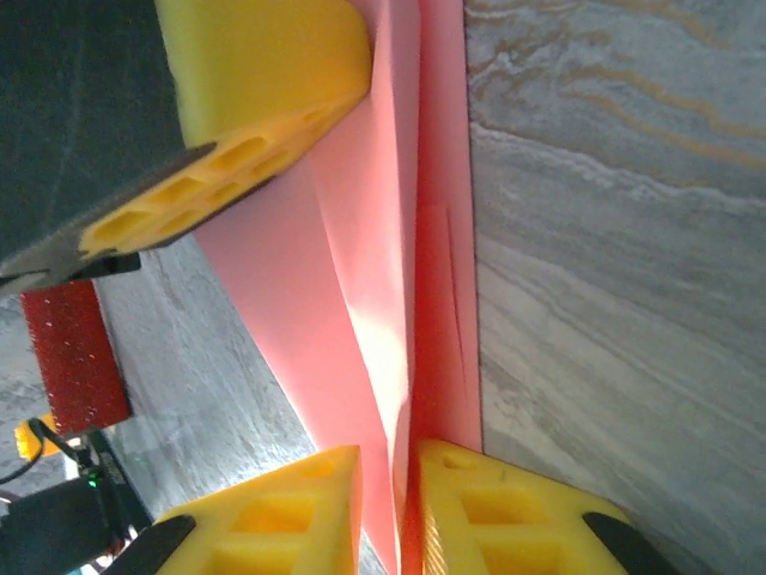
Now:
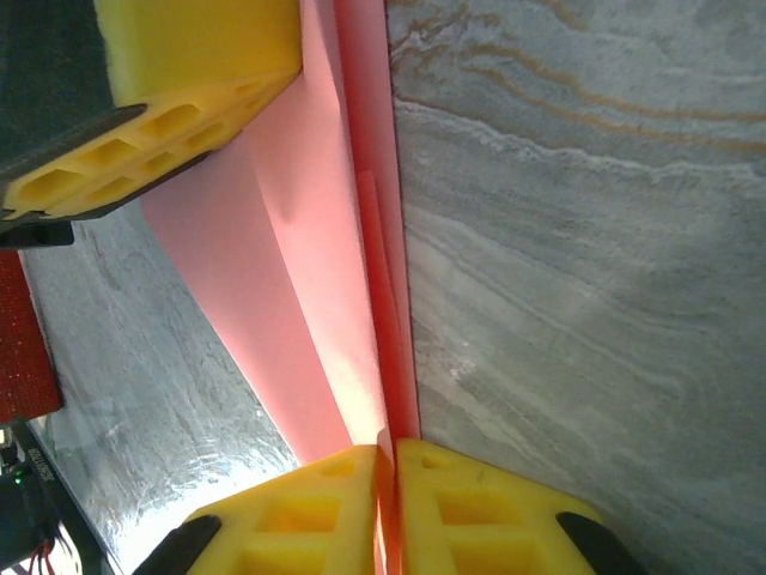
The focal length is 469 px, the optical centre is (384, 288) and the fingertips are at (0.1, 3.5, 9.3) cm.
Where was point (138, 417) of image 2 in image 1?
[202, 435]
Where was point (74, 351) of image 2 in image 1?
[141, 365]
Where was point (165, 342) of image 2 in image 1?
[229, 365]
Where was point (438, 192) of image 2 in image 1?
[531, 231]
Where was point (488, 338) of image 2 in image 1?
[592, 396]
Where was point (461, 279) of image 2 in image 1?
[558, 329]
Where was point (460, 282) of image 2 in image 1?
[557, 331]
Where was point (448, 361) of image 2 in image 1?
[541, 415]
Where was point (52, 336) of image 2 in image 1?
[120, 349]
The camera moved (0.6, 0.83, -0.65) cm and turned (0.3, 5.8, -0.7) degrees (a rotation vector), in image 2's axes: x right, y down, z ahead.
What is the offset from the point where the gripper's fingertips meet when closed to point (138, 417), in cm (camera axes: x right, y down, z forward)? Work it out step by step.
Same point in image 1: (202, 435)
Lens distortion: small
With the camera's turn undone = (202, 435) rotated by (-0.3, -5.8, 0.7) degrees = (143, 442)
Parallax in y = 442 − 417 = 25 px
Pixels from centre = 442 − 288 = 154 px
Depth = (focal length × move down − pixels from centre × move ahead) ÷ parallax = (469 × 0.83 − 154 × (-0.65)) ÷ 25 = (389.27 − (-100.1)) ÷ 25 = 489.37 ÷ 25 = 19.6 cm
Right of the camera ≈ -10.4 cm
Down from the camera ≈ 5.5 cm
From the fingertips = (right, down, depth) − fingertips = (-10.4, 5.5, 19.6) − (0.1, 3.5, 9.3) = (-10.5, 2.0, 10.3) cm
If I closed now, would that point be between the fingertips? no
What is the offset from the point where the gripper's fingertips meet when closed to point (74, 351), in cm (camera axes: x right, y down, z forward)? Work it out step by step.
Same point in image 1: (141, 365)
Lens distortion: small
With the camera's turn undone = (141, 365) rotated by (-0.3, -5.8, 0.7) degrees = (76, 369)
Parallax in y = 369 − 351 = 18 px
Pixels from centre = 369 − 288 = 81 px
Depth = (focal length × move down − pixels from centre × move ahead) ÷ parallax = (469 × 0.83 − 81 × (-0.65)) ÷ 18 = (389.27 − (-52.65)) ÷ 18 = 441.92 ÷ 18 = 24.6 cm
Right of the camera ≈ -16.5 cm
Down from the camera ≈ 3.4 cm
From the fingertips = (right, down, depth) − fingertips = (-16.5, 3.4, 24.6) − (0.1, 3.5, 9.3) = (-16.6, -0.1, 15.3) cm
If I closed now, would that point be between the fingertips? no
